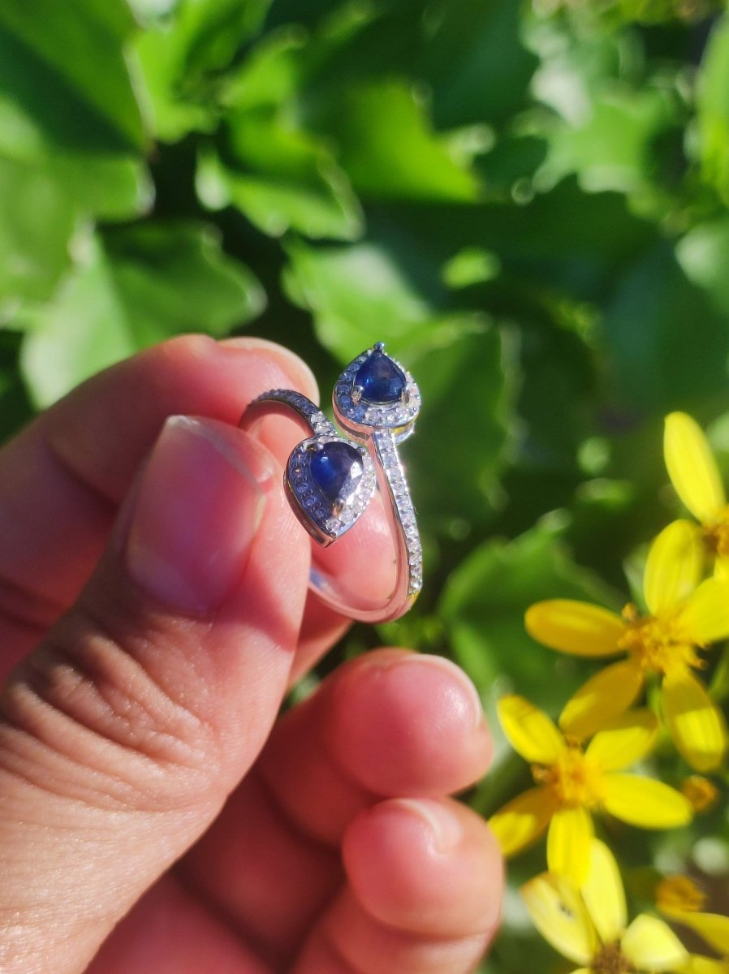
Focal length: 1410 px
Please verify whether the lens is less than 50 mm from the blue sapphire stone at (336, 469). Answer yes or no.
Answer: no
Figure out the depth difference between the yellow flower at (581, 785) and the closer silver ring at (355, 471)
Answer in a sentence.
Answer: Depth difference is 22 mm.
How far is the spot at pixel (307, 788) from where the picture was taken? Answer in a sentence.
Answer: That's 179 mm.
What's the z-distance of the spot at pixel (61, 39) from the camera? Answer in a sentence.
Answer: I'd estimate 172 mm.
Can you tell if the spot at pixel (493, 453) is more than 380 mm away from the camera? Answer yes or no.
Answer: no
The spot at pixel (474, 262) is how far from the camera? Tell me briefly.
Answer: Around 206 mm.
